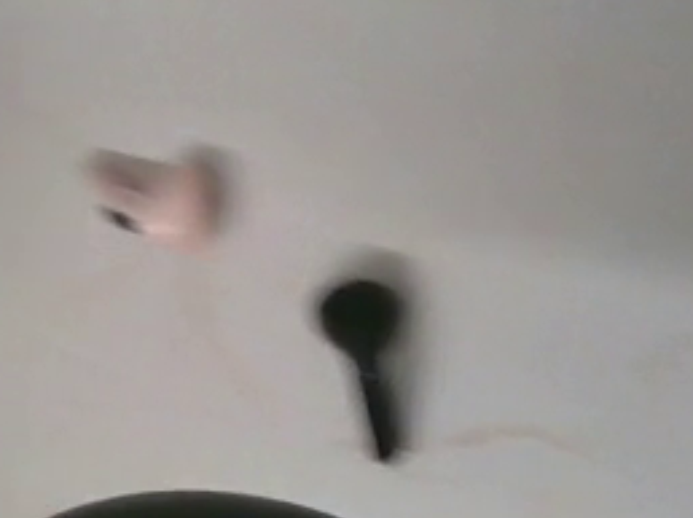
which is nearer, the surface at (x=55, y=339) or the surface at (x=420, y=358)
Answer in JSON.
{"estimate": "surface at (x=420, y=358)"}
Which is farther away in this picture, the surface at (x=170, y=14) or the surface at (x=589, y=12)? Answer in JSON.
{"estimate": "surface at (x=170, y=14)"}
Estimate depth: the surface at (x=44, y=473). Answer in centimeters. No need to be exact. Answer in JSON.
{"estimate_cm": 22}
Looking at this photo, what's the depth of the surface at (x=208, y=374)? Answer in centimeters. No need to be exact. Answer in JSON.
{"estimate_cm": 20}
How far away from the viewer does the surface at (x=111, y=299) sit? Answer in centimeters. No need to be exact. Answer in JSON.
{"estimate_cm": 21}
